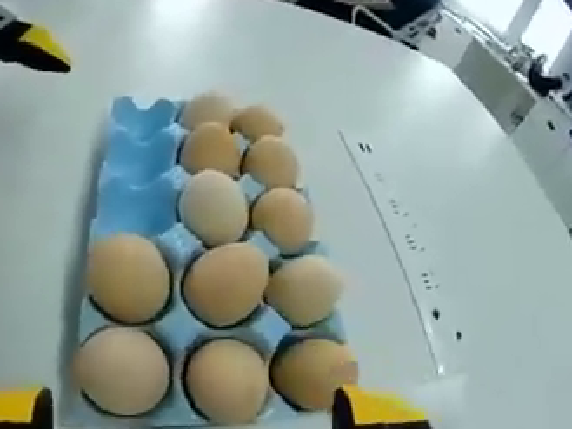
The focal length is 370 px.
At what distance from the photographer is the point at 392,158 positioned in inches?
17.02

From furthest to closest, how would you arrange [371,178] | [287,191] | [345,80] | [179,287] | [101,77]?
1. [345,80]
2. [371,178]
3. [101,77]
4. [287,191]
5. [179,287]

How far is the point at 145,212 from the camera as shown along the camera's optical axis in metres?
0.210

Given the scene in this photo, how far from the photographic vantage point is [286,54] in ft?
1.683

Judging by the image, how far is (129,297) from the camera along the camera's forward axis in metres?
0.159

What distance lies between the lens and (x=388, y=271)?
1.004 feet

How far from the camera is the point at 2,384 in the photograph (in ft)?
0.438

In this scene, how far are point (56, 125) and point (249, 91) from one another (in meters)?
0.216

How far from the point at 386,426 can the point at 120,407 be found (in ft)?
0.372

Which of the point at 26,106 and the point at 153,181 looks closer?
the point at 153,181

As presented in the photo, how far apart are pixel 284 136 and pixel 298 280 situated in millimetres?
202

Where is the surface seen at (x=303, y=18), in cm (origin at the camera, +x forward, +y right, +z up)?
(68.9, 5.7, 40.5)

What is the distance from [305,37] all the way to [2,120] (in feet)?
1.687

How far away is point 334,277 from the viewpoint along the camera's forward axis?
203 mm

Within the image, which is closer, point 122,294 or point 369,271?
point 122,294

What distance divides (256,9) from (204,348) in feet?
2.108

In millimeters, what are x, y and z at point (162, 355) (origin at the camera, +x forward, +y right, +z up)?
(152, -54, -65)

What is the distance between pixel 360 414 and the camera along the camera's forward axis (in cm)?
9.3

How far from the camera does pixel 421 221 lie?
37.6 centimetres

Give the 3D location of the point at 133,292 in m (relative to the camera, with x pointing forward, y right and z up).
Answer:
(0.160, -0.071, -0.038)

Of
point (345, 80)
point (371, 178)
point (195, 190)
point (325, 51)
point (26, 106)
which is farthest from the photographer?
point (325, 51)

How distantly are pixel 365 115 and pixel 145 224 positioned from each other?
365 millimetres

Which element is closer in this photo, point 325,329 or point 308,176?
point 325,329
